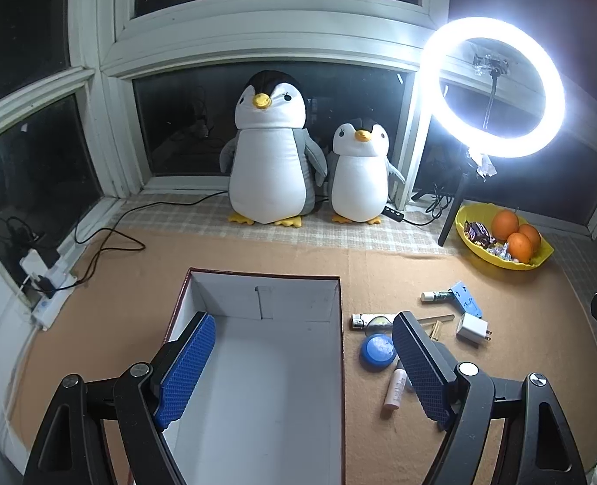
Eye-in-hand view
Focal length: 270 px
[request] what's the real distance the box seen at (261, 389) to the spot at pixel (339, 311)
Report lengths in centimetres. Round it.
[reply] 15 centimetres
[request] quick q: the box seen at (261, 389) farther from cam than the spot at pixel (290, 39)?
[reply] No
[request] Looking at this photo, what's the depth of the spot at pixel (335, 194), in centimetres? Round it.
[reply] 53 centimetres
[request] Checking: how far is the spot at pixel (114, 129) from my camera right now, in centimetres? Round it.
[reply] 51 centimetres
